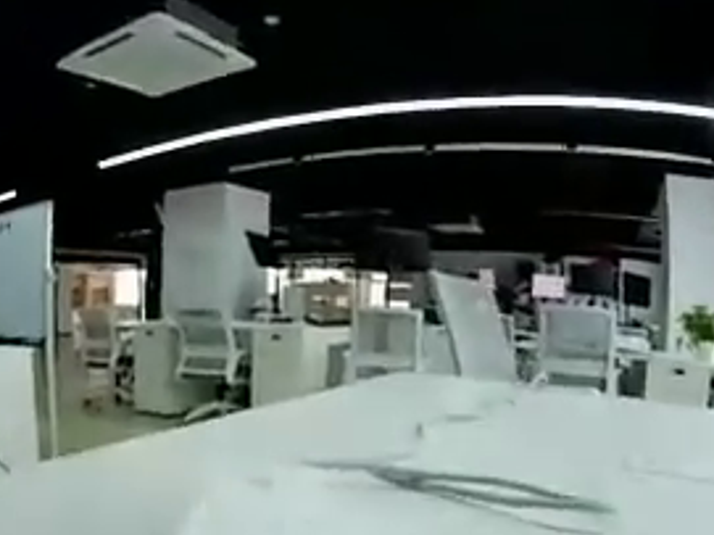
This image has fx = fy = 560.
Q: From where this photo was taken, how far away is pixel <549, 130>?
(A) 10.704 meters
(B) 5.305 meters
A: (B)
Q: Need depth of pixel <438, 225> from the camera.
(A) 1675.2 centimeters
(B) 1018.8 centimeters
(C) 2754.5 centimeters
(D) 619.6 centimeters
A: (D)
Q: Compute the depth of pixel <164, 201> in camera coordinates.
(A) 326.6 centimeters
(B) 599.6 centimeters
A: (B)
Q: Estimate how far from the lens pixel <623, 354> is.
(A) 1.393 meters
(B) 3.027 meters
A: (B)
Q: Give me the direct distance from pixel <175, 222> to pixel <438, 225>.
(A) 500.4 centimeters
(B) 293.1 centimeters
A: (B)
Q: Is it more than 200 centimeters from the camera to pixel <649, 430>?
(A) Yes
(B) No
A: (B)
